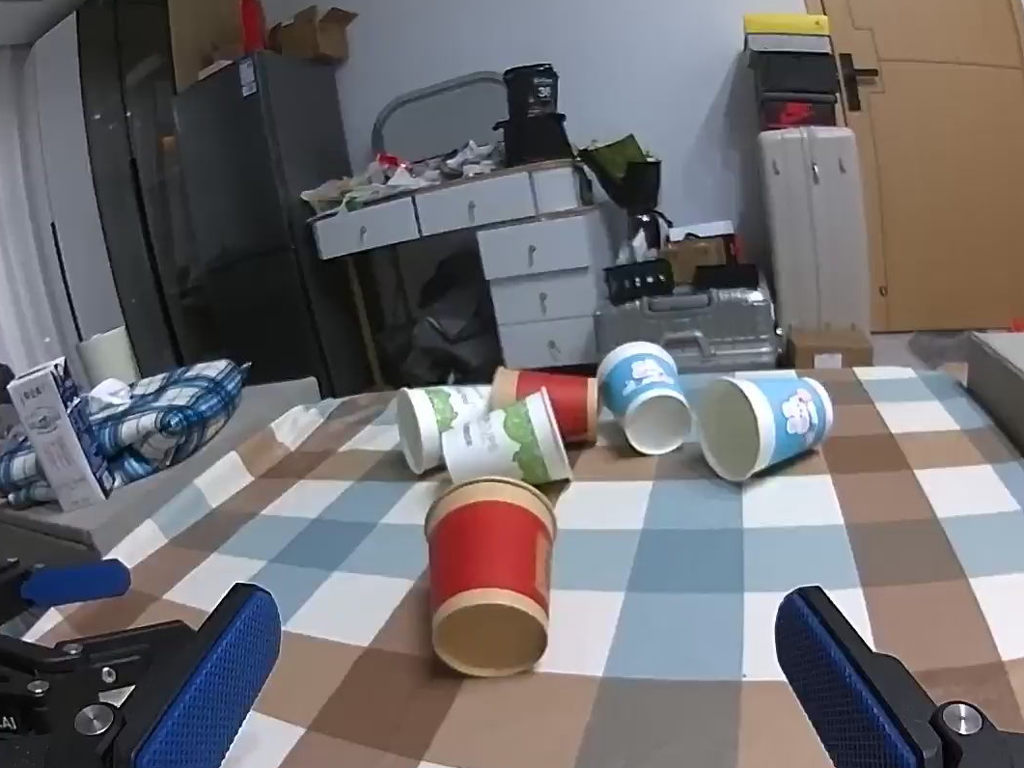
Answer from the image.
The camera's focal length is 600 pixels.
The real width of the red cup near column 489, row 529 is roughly 5.6 cm.
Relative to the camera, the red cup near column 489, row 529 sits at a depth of 28.1 cm.
